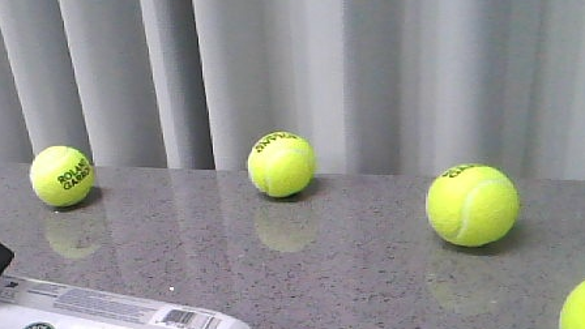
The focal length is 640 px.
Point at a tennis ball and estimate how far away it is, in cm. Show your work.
Position in the image: (472, 199)
Edge pixels: (472, 165), (472, 246)
Size in the image = 246 - 165 = 81 px
Real size ≈ 6.3 cm
Distance = focal length * real size / size in the image = 640 * 6.3 / 81 = 49.8 cm
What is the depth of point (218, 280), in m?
0.536
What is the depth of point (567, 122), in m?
0.624
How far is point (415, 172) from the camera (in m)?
0.720
